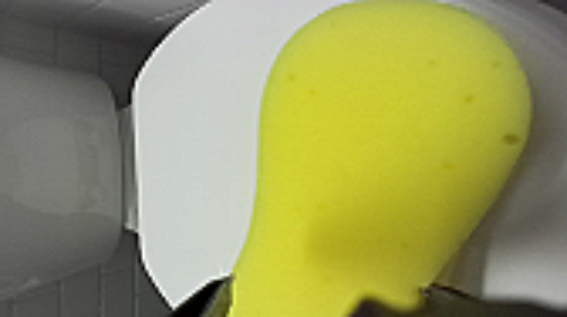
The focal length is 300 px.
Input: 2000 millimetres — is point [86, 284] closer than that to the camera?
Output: Yep.
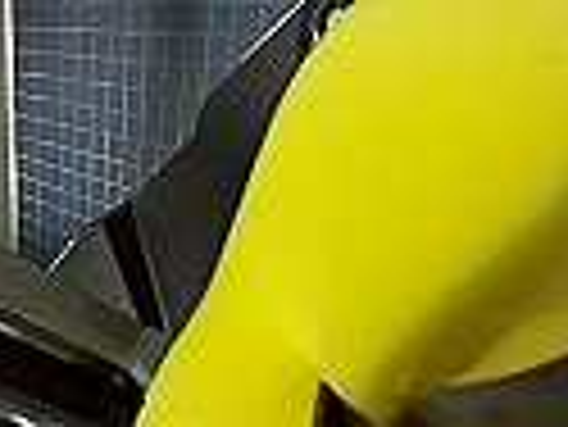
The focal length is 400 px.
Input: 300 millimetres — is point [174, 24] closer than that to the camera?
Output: Nope.
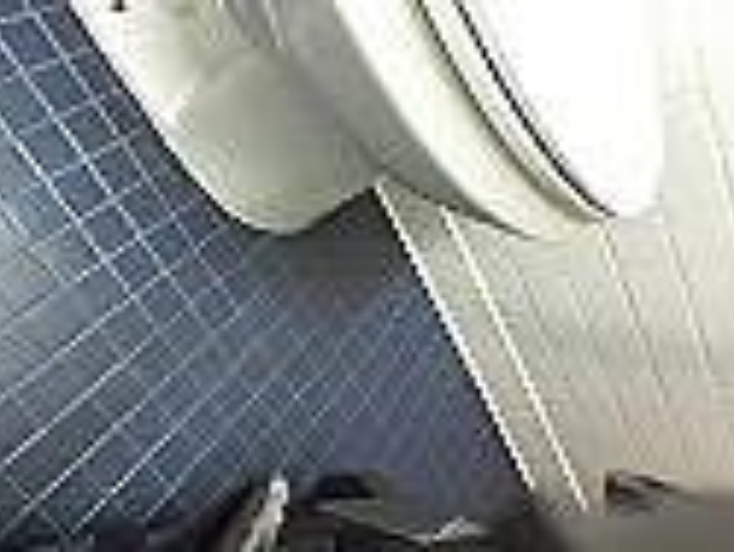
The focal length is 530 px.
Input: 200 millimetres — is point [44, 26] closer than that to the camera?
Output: Nope.
